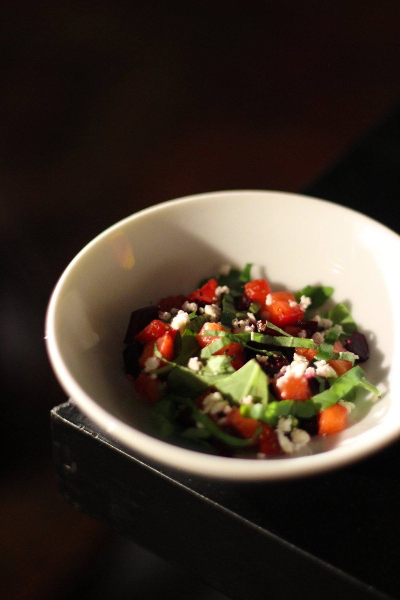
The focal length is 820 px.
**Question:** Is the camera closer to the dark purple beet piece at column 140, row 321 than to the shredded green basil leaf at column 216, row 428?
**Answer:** no

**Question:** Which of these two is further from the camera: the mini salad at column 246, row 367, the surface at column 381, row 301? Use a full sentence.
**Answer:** Between the mini salad at column 246, row 367 and the surface at column 381, row 301, the object deeper in the scene is the surface at column 381, row 301.

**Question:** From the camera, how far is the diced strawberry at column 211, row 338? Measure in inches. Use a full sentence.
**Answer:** Relative to the camera, the diced strawberry at column 211, row 338 sits at a depth of 12.9 in.

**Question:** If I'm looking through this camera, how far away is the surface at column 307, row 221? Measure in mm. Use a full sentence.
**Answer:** The depth of the surface at column 307, row 221 is 382 mm.

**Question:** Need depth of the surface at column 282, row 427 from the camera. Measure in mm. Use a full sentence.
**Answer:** From where the picture was taken, the surface at column 282, row 427 is about 300 mm away.

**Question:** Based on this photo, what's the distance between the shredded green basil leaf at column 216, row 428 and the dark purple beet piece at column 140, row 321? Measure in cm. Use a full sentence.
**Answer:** In the real scene, the shredded green basil leaf at column 216, row 428 and the dark purple beet piece at column 140, row 321 are separated by 6.6 cm, point to point.

